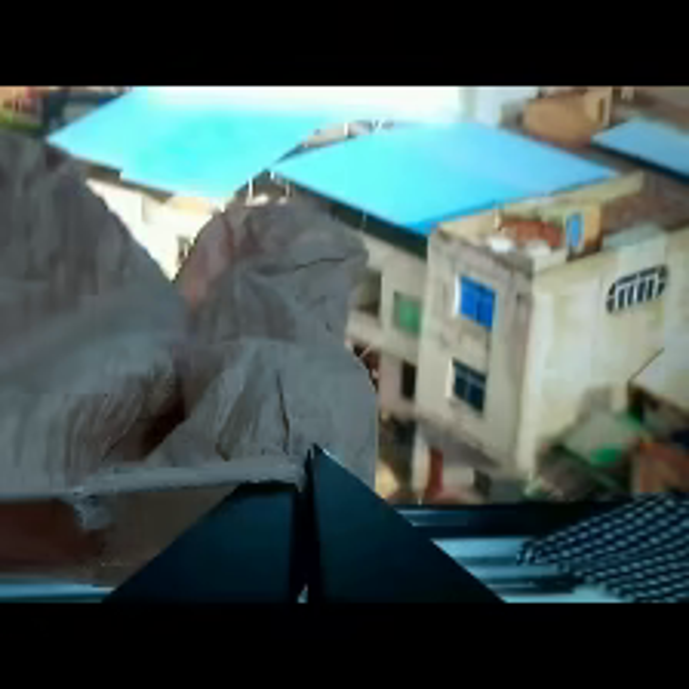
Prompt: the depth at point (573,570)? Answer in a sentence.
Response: The depth of point (573,570) is 0.544 m.

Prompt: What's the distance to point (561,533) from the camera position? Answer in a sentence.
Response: Point (561,533) is at a depth of 0.537 m.

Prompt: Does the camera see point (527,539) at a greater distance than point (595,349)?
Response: Yep.

